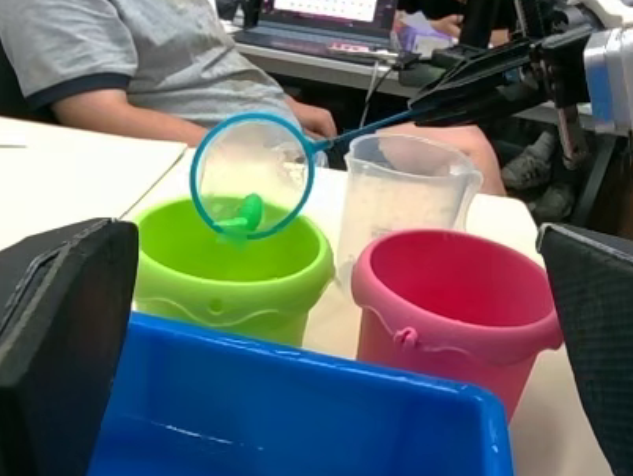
Question: What's the 3D distance the surface at 162,145 to the surface at 410,440 (centimeters)?
Answer: 55.4 centimeters

Question: Distance, the surface at 449,357 to the surface at 30,281 (centimeters)?
Answer: 25.3 centimeters

Question: What is the true 3D distance from the surface at 578,125 to the surface at 57,0 (centimeters)?
Answer: 75.0 centimeters

Question: The surface at 449,357 is less than 20 centimeters from camera, true? Yes or no?
Answer: no

Question: Relative to the camera, is the surface at 162,145 nearer than the surface at 410,440? Yes or no?
Answer: no

